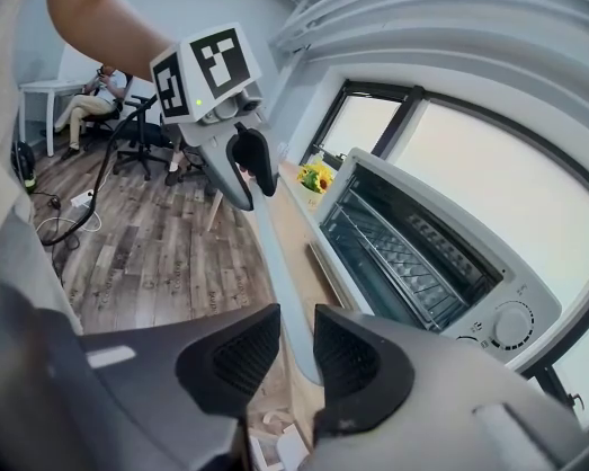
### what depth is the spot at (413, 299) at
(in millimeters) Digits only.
394

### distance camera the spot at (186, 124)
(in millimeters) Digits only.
123

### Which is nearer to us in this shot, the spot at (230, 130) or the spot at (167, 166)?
spot at (230, 130)

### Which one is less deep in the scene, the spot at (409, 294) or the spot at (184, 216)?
spot at (409, 294)

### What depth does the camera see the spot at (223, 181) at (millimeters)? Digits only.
172

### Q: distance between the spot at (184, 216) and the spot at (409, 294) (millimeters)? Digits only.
1582

